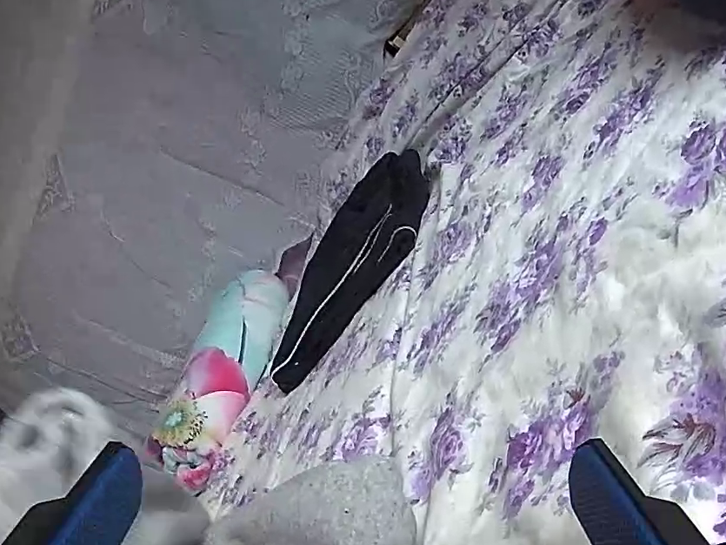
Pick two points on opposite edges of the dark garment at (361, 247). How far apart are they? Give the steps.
True size ~ 30.4 cm
Endpoints: (271, 370), (421, 167)
Apparent size = sqrt((421 - 271)**2 + (370 - 167)**2) = 252 px
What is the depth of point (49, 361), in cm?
122.4
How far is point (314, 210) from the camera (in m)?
0.949
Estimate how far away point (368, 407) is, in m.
0.343
